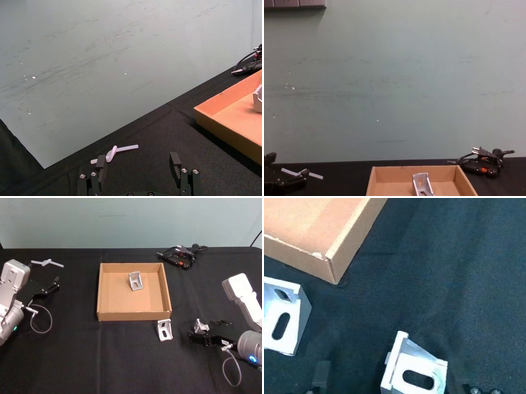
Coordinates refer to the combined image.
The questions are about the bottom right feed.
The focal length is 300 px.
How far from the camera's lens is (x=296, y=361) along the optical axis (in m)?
0.21

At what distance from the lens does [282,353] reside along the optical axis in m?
0.21

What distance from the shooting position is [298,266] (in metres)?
0.24

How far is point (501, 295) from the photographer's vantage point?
244 millimetres

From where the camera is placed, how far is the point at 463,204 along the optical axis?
0.28 meters

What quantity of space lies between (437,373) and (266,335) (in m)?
0.12

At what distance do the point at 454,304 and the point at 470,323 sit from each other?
0.02m

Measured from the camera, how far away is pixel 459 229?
270mm

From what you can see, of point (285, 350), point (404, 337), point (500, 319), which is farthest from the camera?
point (500, 319)

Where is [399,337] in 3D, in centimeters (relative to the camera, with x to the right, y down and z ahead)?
(0.2, 2.5, 18.2)

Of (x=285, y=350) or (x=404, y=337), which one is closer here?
(x=404, y=337)

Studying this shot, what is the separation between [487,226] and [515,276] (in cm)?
5.4

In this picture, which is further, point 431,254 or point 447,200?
point 447,200

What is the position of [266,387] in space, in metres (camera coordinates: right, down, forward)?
(-0.090, 0.064, 0.203)

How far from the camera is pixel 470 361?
22.0 cm

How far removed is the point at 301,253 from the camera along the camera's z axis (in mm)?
209

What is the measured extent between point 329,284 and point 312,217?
0.237ft
